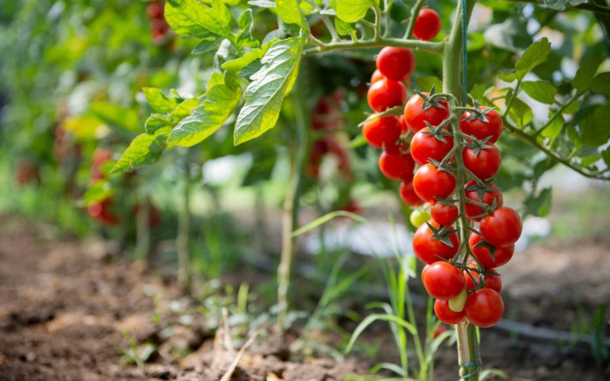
Q1. Which object is physically larger, the cherry tomato at x=487, y=254 or the hanging fruit cluster at x=441, y=187?
(A) the hanging fruit cluster
(B) the cherry tomato
A1. A

Q2. From this photo, how wide is the red cherry tomato at x=422, y=114? A rough figure will do.
A2. 3 centimetres

